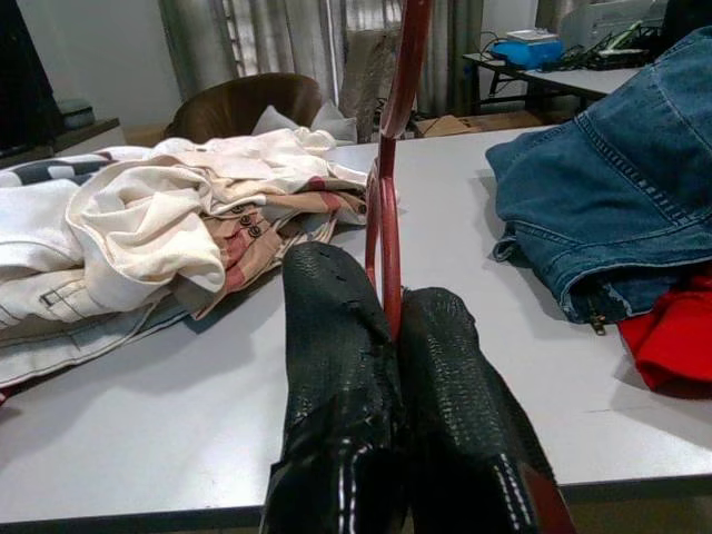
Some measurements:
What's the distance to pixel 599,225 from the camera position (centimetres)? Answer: Looks like 34.8 cm.
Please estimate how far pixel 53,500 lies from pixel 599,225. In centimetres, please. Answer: Estimated: 39.3 cm.
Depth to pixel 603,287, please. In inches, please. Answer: Close to 12.4 in.
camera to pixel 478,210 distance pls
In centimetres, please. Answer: About 50.2 cm.
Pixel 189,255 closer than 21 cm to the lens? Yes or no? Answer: no
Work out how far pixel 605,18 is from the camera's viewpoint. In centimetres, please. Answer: Pixel 605,18 sits about 138.6 cm away.
